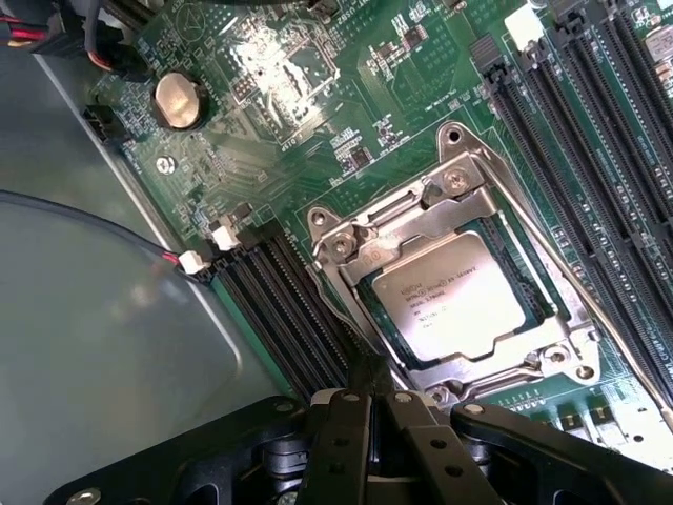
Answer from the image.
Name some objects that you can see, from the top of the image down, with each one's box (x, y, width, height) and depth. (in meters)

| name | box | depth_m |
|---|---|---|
| green motherboard | [90, 0, 583, 471] | 0.145 |
| black cable | [84, 0, 17, 55] | 0.131 |
| silver screw | [156, 156, 21, 19] | 0.173 |
| silver screw | [444, 167, 26, 28] | 0.134 |
| black cable | [0, 189, 179, 70] | 0.134 |
| silver screw | [311, 211, 15, 15] | 0.162 |
| silver screw | [332, 233, 22, 24] | 0.155 |
| silver screw | [543, 345, 27, 19] | 0.143 |
| silver screw | [576, 366, 19, 14] | 0.148 |
| silver screw | [426, 386, 24, 18] | 0.161 |

